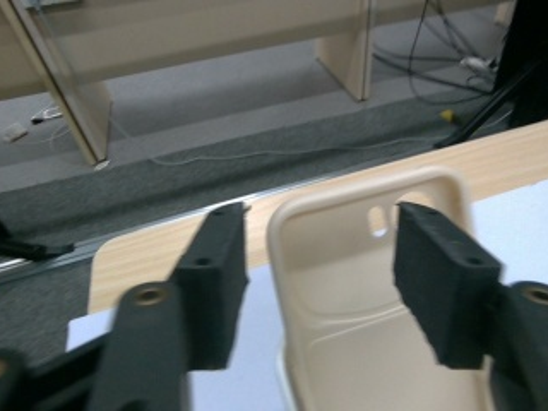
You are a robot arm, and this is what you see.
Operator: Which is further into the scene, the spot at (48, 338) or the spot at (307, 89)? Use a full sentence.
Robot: Of the spot at (48, 338) and the spot at (307, 89), the one with the larger depth is the spot at (307, 89).
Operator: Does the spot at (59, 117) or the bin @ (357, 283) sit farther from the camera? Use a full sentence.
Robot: From the camera's viewpoint, the farther of the spot at (59, 117) and the bin @ (357, 283) is the spot at (59, 117).
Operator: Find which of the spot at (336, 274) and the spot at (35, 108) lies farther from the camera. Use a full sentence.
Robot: In terms of distance to the camera, between the spot at (336, 274) and the spot at (35, 108) the larger belongs to the spot at (35, 108).
